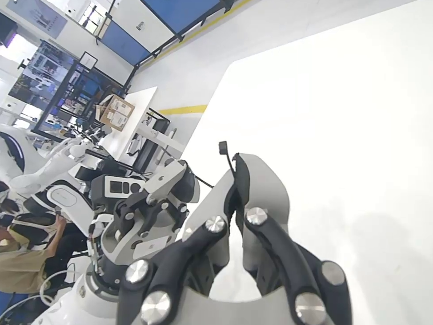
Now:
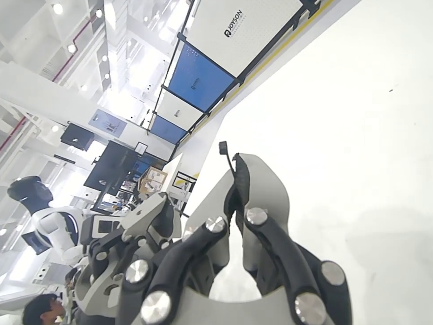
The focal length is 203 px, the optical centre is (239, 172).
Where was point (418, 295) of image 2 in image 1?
[428, 280]
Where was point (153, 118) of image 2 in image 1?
[106, 23]
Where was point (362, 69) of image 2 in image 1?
[417, 87]
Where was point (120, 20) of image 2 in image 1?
out of view
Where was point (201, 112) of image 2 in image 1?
[172, 33]
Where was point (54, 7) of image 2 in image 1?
out of view
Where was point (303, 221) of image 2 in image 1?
[336, 210]
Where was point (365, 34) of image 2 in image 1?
[426, 48]
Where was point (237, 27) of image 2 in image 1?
out of view
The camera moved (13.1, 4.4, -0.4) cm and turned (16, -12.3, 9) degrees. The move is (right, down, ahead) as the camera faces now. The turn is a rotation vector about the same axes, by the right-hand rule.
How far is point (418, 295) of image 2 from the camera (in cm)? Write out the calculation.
Same point in image 1: (428, 280)
Lens distortion: small
Without the rotation = (428, 280) rotated by (-16, 12.3, -9) degrees = (637, 368)
Parallax in x = 637 - 418 = 219 px
Pixels from centre = 637 - 239 = 398 px
Depth = (focal length × move right - pixels from centre × move ahead) / parallax = (203 × 13.1 - 398 × (-0.4)) / 219 = (2659.3 - (-159.2)) / 219 = 2818.5 / 219 = 12.9 cm
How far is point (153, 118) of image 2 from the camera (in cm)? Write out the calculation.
Same point in image 1: (106, 23)
Lens distortion: small
Without the rotation = (106, 23) rotated by (-16, 12.3, -9) degrees = (161, 121)
Parallax in x = 161 - 153 = 8 px, too small to triangulate
Depth ≈ 448.8 cm
